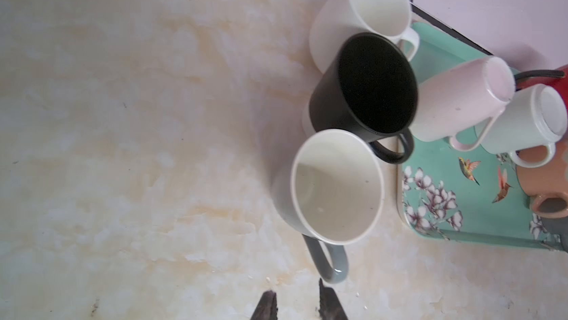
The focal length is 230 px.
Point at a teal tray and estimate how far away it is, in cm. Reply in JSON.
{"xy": [447, 208], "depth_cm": 34.3}
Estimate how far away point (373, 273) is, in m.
0.289
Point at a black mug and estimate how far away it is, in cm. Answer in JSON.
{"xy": [373, 95], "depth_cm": 24.8}
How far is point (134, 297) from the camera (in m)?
0.201
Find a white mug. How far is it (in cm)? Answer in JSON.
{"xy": [531, 123], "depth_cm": 31.8}
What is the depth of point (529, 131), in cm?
32.5
